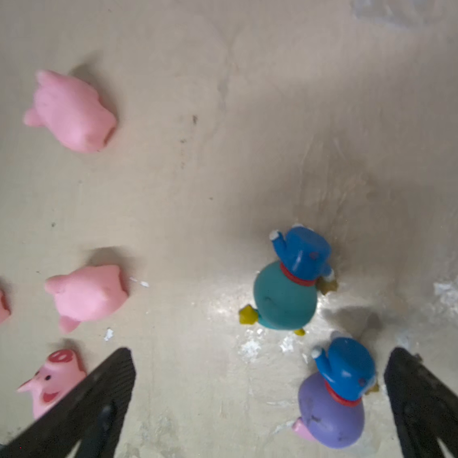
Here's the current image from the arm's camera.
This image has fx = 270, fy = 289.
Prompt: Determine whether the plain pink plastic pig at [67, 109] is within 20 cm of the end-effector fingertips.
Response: yep

